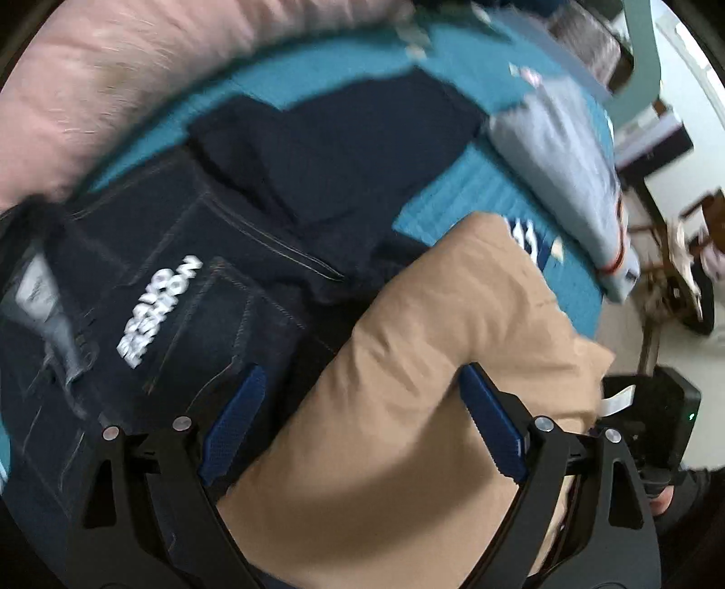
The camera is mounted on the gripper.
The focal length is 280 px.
Q: Is distance camera to the navy garment at (x=353, y=149) smaller than 10 centimetres? (Y/N)
A: N
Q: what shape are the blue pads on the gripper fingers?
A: They're narrow, elongated strips.
Q: How far apart are the folded grey garment at (x=566, y=172) and the spot at (x=431, y=362) in real space, point to point? Answer in a sentence.
A: Going straight from the folded grey garment at (x=566, y=172) to the spot at (x=431, y=362) covers 28.3 centimetres.
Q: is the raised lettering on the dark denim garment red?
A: No, the lettering on the dark denim is white.
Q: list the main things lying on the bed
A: dark denim garment, tan fabric, pink fabric, grey fabric bundle
Q: How long would a straight line from the navy garment at (x=353, y=149) to the spot at pixel (x=406, y=188) be? Answer in a sentence.
A: The direct distance between the navy garment at (x=353, y=149) and the spot at pixel (x=406, y=188) works out to 5.7 centimetres.
